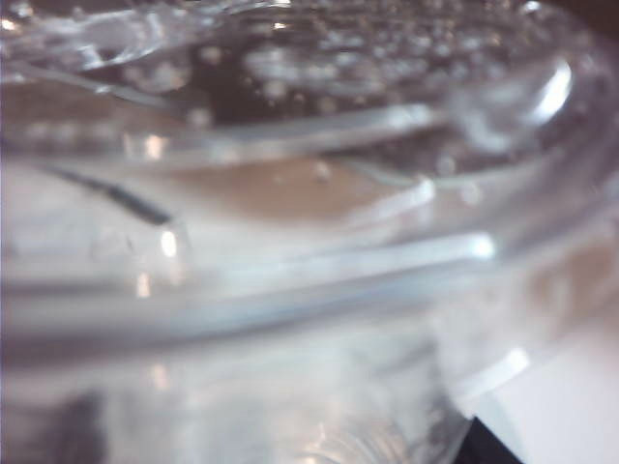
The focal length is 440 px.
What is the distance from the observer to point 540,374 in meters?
0.187

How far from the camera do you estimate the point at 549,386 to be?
0.597ft

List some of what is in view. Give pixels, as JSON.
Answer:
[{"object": "clear ribbed wall", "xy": [291, 272]}]

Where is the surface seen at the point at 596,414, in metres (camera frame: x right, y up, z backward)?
(0.109, -0.071, -0.171)

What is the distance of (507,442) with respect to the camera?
163 mm

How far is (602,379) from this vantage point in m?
0.184

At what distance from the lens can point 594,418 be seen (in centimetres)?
16.9

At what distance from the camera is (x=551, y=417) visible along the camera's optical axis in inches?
6.72

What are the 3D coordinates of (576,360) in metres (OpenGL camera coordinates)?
(0.114, -0.056, -0.193)

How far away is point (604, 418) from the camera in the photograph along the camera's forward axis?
0.555 feet

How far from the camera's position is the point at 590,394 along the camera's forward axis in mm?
178
